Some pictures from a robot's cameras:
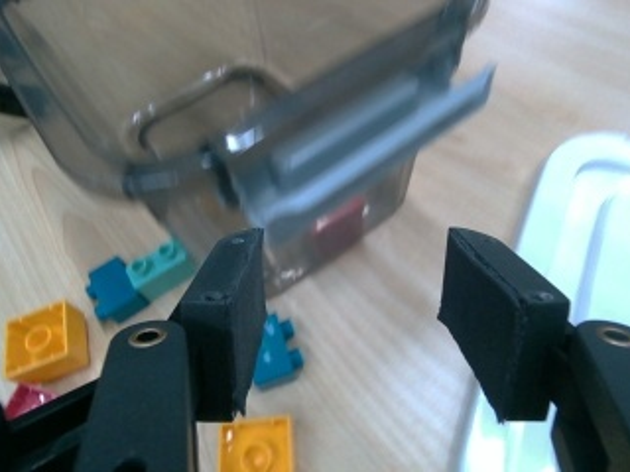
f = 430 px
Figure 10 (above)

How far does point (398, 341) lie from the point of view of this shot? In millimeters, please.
Depth: 212 mm.
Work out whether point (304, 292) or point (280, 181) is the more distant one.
It's point (304, 292).
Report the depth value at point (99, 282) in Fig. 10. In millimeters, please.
It's about 233 mm away.
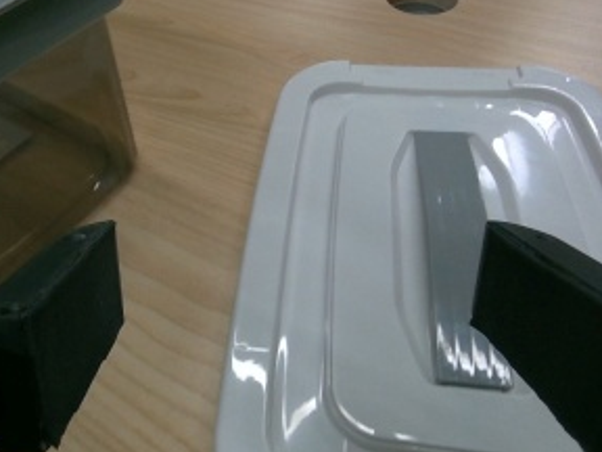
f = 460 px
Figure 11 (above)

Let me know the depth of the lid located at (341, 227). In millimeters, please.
That's 198 mm.
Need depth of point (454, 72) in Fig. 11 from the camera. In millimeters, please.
The depth is 261 mm.
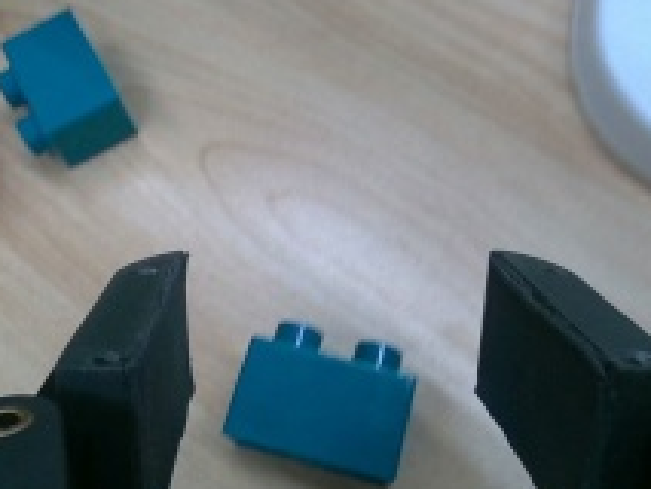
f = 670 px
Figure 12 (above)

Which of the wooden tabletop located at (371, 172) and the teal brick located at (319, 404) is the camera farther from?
My answer is the wooden tabletop.
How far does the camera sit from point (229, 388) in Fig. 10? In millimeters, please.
74 mm or so.
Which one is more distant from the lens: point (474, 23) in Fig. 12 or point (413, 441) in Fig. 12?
Point (474, 23) in Fig. 12 is deeper.
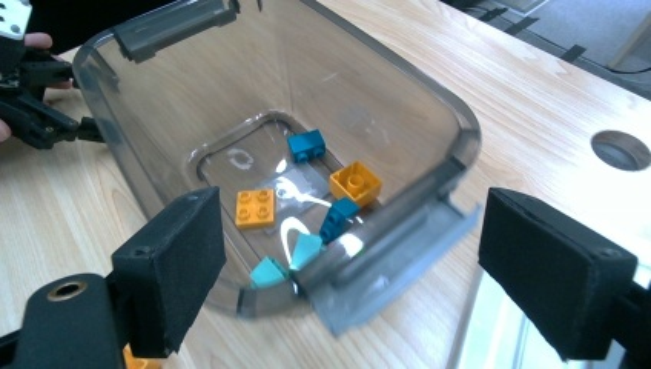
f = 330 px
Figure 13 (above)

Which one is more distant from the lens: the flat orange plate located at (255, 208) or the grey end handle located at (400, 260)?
The flat orange plate is further away.
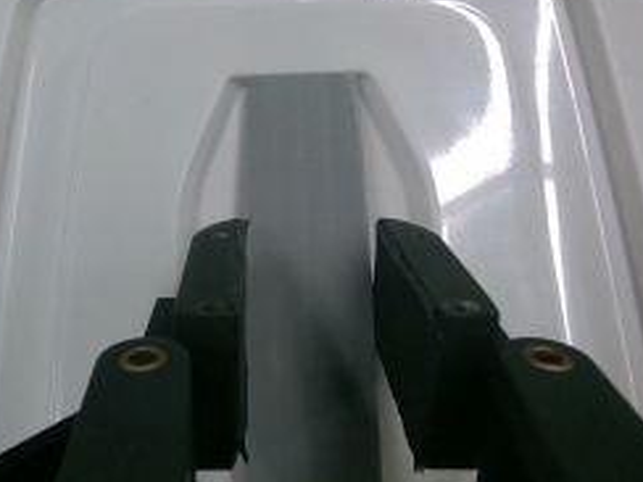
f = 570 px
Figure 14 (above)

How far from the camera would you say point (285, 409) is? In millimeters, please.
Somewhere near 96 mm.
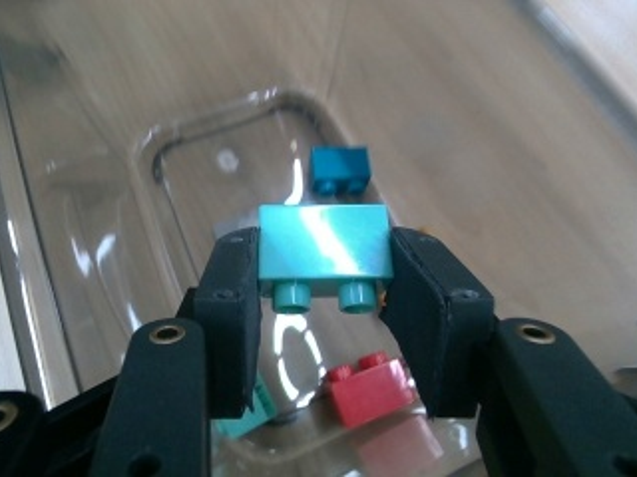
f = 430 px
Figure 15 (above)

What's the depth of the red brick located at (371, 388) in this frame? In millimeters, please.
Looks like 179 mm.
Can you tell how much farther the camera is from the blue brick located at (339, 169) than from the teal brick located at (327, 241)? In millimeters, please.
Looks like 136 mm.
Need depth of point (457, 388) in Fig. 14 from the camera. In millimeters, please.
I'd estimate 77 mm.
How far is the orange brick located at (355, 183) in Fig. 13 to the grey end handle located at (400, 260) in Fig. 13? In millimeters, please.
Around 144 mm.
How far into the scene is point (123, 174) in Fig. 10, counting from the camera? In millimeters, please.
I'd estimate 115 mm.
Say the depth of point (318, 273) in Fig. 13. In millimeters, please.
Depth: 134 mm.
